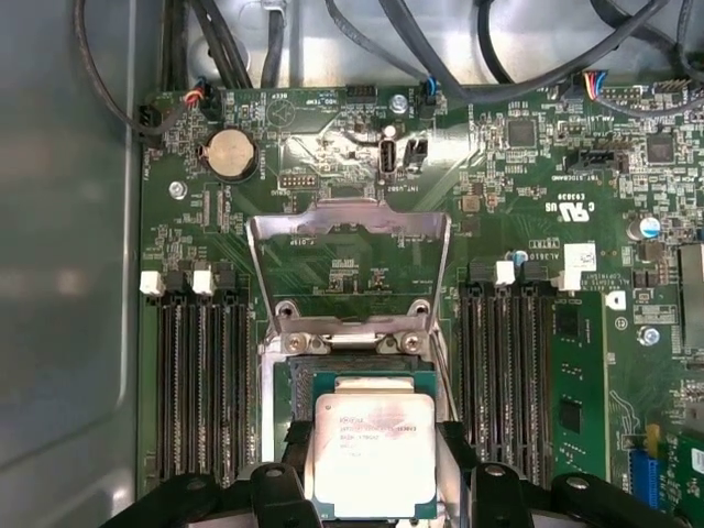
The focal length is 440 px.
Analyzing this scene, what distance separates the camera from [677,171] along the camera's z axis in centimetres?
18.1

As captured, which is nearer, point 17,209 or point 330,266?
point 17,209

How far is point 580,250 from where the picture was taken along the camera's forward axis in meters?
0.180

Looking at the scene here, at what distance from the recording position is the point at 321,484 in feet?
0.484

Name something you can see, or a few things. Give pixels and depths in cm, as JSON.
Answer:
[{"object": "cpu", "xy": [369, 453], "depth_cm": 14.8}]

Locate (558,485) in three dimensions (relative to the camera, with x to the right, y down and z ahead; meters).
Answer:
(0.051, 0.053, 0.105)

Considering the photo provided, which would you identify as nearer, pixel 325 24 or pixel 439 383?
pixel 439 383

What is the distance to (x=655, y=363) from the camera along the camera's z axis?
0.176 m

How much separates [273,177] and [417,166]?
61 mm

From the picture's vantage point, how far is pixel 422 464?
0.484 feet

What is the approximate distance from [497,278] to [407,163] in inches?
2.39

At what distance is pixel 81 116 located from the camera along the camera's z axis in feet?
0.493

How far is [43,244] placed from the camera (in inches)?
5.18

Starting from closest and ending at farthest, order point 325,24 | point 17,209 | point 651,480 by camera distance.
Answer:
point 17,209 → point 651,480 → point 325,24

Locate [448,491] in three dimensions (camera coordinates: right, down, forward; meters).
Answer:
(0.029, 0.066, 0.129)

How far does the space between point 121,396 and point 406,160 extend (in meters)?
0.150

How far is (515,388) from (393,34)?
166 mm

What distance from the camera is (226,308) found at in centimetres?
17.8
